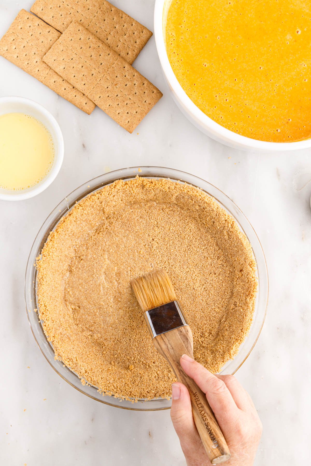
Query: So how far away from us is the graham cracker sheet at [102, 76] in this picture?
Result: around 50.3 centimeters
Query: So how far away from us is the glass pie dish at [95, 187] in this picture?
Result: around 49.9 centimeters
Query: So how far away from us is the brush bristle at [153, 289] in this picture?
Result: around 47.4 centimeters
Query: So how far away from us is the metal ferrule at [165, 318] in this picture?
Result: around 45.7 centimeters
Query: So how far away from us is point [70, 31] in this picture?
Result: around 49.7 centimeters
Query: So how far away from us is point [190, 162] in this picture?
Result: around 52.7 centimeters
